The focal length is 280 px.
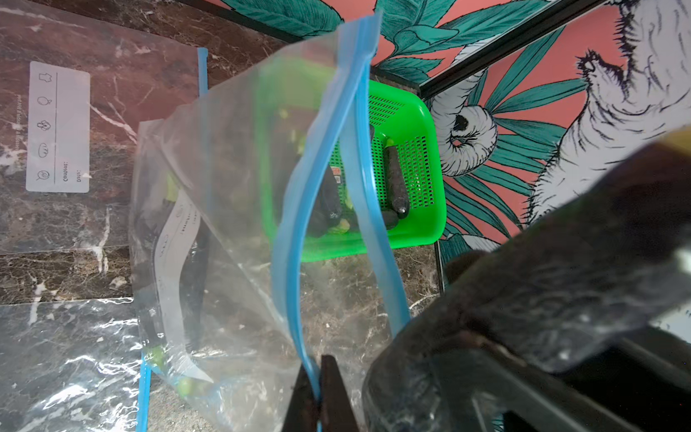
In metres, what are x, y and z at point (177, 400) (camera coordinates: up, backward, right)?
(-0.213, -0.330, -0.209)

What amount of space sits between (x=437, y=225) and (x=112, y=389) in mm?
532

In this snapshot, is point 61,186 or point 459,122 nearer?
point 61,186

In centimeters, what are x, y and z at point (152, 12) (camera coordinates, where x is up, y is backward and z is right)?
(26.9, -36.6, -27.3)

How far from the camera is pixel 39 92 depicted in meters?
0.282

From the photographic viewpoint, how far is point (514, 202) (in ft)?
2.125

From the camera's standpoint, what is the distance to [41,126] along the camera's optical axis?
0.918 feet

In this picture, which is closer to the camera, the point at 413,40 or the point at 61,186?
the point at 61,186

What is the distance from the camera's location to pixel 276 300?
9.5cm

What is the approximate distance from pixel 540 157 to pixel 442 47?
0.311 m

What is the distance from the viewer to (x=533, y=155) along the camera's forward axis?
0.622 meters

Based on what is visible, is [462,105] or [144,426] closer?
[144,426]

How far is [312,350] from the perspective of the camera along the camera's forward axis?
45.3 cm

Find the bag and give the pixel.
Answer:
(229, 263)

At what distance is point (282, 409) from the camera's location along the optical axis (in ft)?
1.089

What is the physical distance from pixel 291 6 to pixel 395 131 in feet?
0.982

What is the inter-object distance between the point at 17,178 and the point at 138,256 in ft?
0.459

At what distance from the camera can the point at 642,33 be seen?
505mm
